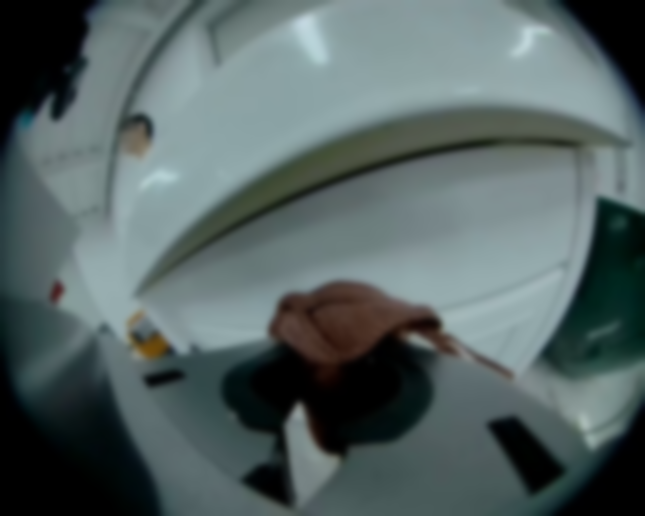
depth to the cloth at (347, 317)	76 mm
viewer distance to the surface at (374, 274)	81 mm
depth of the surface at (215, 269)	109 mm
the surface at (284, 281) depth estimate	97 mm
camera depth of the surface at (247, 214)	74 mm
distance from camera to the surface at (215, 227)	77 mm
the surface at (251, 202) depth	63 mm
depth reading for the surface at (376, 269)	80 mm
